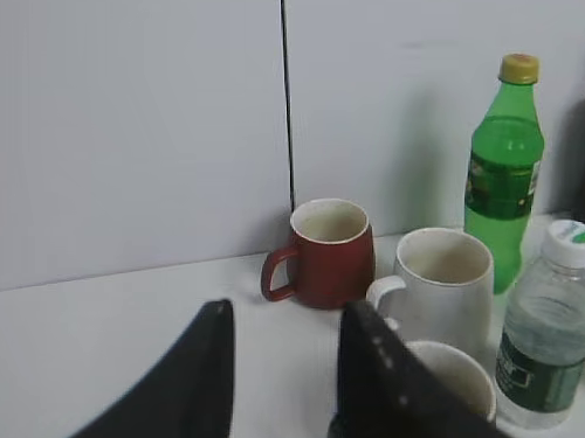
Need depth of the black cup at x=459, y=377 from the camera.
Depth: 429 mm.
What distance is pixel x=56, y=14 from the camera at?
Roughly 482 mm.
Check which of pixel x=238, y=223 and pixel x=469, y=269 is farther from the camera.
Looks like pixel x=238, y=223.
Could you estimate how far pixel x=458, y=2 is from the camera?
Depth: 552 mm.
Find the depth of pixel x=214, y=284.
That's 623 mm.
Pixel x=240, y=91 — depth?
About 554 mm.
